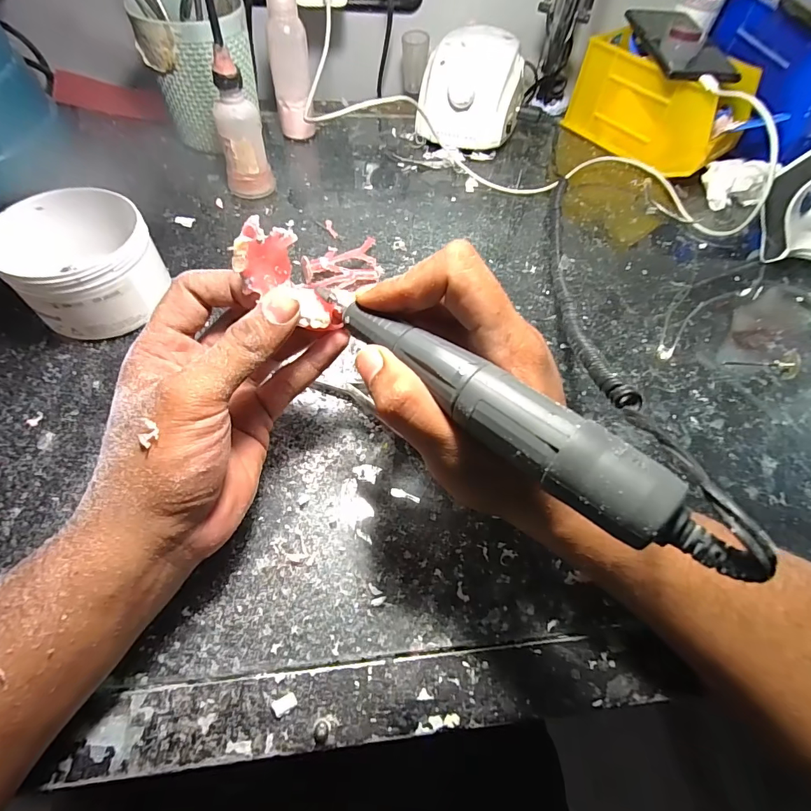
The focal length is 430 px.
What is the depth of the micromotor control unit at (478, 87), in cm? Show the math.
Edge pixels: (472, 24), (472, 150)
Real size ≈ 14.0 cm
Size in pixels = 150 - 24 = 126 px
Distance = focal length · real size / size in pixels = 430 · 14.0 / 126 = 47.8 cm
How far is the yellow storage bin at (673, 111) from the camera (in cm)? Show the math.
Edge pixels: (576, 78), (740, 134)
Real size ≈ 19.4 cm
Size in pixels = √((740 - 576)² + (134 - 78)²) = 173 px
Distance = focal length · real size / size in pixels = 430 · 19.4 / 173 = 48.2 cm
